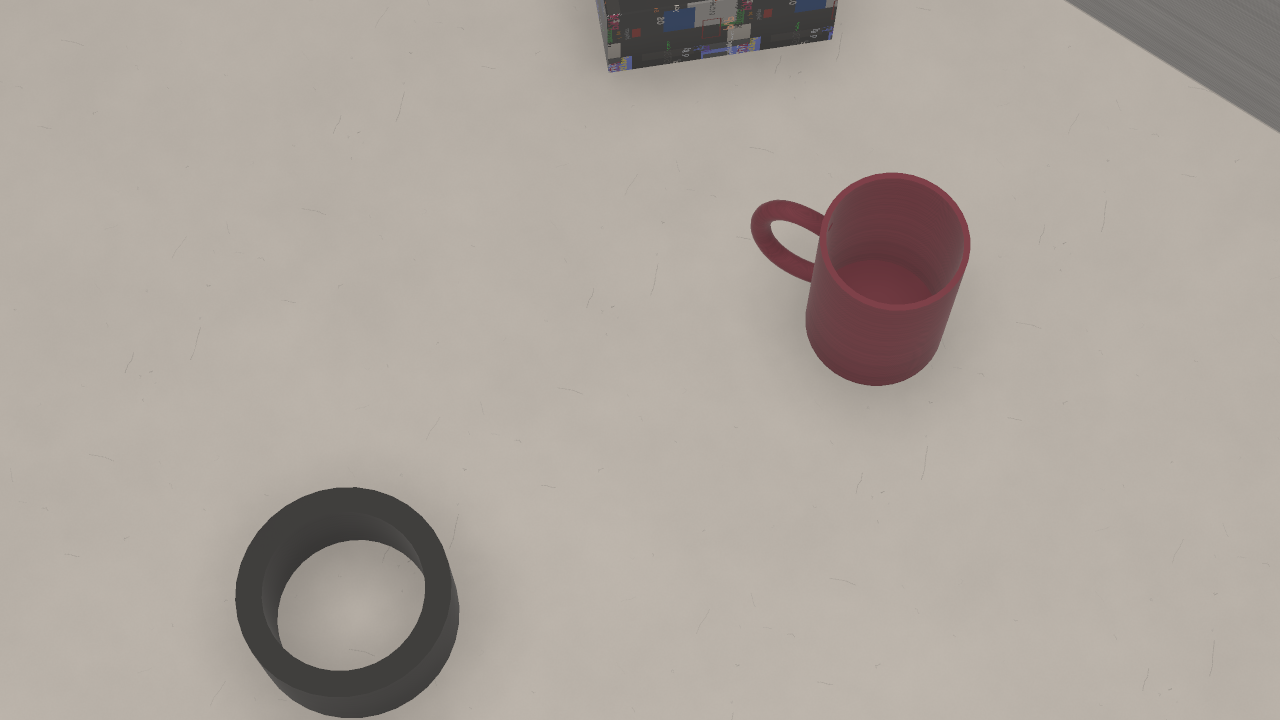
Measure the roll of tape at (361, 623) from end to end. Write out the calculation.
Real size ~ 10.9 cm
Edge pixels: (292, 502), (406, 702)
Size in pixels = sqrt((406 - 292)**2 + (702 - 502)**2) = 230 px
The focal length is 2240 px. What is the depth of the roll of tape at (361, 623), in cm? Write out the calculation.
Distance = focal length * real size / size in pixels = 2240 * 10.9 / 230 = 106.2 cm
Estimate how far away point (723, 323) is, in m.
1.140
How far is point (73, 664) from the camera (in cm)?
107.9
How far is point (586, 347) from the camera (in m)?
1.135
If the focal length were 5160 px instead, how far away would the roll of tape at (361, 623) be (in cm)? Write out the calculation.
Distance = focal length * real size / size in pixels = 5160 * 10.9 / 230 = 244.5 cm
